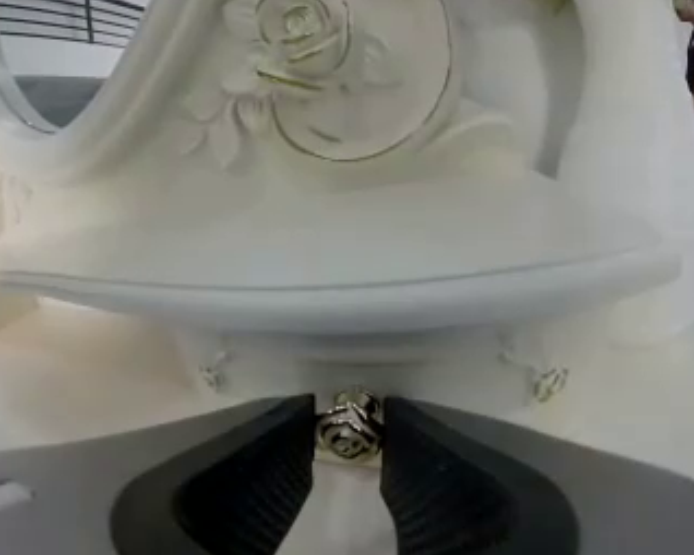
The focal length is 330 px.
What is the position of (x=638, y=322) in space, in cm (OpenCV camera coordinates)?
(16.3, 2.9, 15.0)

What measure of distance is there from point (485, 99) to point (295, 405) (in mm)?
205

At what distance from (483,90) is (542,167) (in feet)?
0.212

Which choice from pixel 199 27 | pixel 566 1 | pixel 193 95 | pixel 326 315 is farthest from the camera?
pixel 193 95

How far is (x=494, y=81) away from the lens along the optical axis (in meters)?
0.179

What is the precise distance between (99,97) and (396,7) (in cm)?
24.5

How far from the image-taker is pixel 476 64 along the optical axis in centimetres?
17.8

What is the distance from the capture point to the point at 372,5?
0.517ft

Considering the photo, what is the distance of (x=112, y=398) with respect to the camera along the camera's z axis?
0.639 ft

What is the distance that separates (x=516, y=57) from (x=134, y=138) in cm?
29.5

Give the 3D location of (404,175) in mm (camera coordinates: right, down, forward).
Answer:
(36, -63, 198)

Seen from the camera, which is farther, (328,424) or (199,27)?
(199,27)

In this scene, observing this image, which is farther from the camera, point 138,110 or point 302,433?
point 138,110

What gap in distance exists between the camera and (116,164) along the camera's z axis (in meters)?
0.250

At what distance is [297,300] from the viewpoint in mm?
89

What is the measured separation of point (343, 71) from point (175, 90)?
5.16 inches

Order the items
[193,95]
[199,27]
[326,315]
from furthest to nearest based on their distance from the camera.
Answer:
[193,95]
[199,27]
[326,315]

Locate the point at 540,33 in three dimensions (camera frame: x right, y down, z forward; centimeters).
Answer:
(12.6, -15.5, 16.1)

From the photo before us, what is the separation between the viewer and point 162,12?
17.3cm

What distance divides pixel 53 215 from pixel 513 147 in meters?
0.459

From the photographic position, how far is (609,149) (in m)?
0.139

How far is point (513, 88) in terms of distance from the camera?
0.178 m

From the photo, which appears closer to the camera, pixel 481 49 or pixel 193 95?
pixel 481 49
